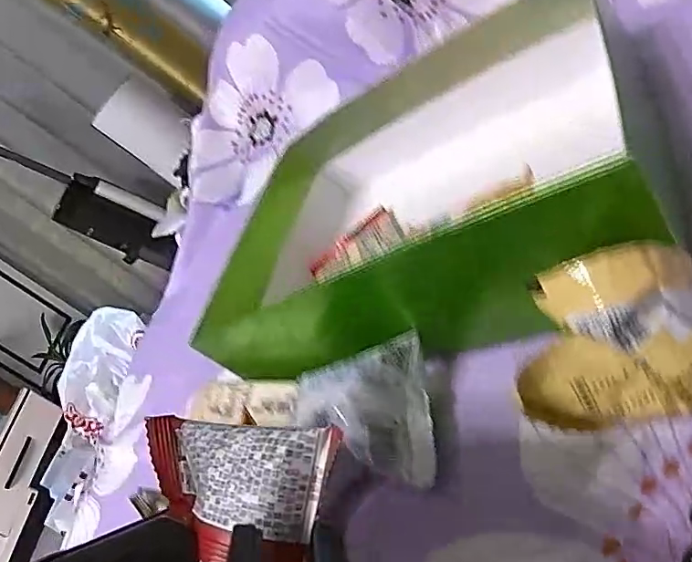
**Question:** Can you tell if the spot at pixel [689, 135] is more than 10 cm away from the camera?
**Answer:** yep

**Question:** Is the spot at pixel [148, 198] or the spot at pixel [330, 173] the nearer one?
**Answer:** the spot at pixel [330, 173]

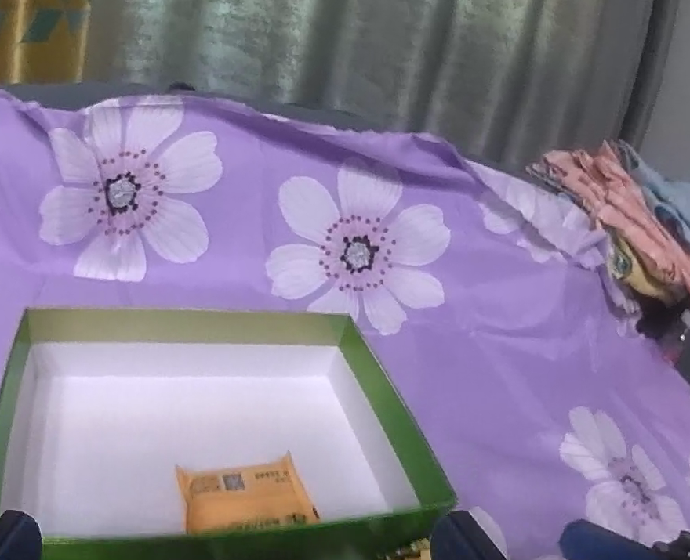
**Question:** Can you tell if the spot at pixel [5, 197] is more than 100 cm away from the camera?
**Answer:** nope

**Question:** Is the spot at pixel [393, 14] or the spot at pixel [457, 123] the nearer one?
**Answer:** the spot at pixel [393, 14]

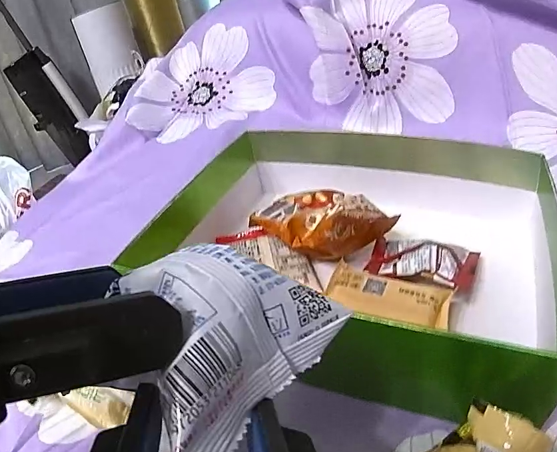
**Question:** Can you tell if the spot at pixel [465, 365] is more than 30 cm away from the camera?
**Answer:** nope

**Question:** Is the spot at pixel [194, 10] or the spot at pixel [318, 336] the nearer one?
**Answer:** the spot at pixel [318, 336]

